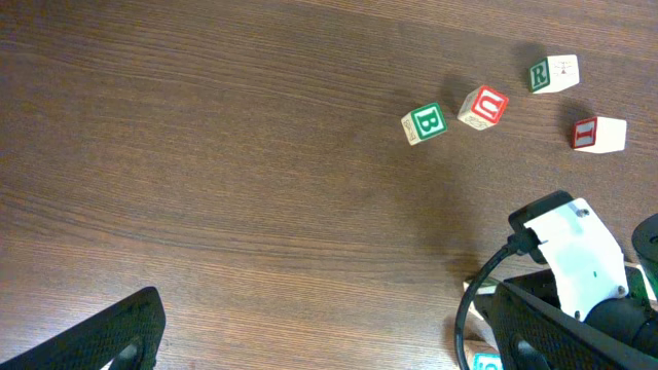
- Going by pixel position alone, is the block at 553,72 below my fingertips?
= no
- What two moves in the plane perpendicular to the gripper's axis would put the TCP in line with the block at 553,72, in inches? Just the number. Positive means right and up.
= [+8.8, +1.1]
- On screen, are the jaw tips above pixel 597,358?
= yes
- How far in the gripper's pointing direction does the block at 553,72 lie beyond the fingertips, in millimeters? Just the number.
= 275
